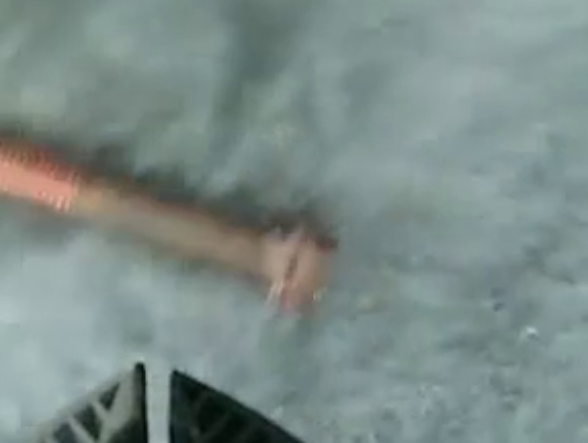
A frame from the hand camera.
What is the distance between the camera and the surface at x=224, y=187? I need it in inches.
6.5
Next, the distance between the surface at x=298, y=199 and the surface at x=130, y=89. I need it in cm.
3.5
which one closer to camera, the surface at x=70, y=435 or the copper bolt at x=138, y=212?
surface at x=70, y=435
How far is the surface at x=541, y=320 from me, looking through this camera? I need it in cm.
16.9
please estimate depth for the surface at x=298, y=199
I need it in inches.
6.5
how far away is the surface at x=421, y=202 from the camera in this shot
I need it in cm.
16.5
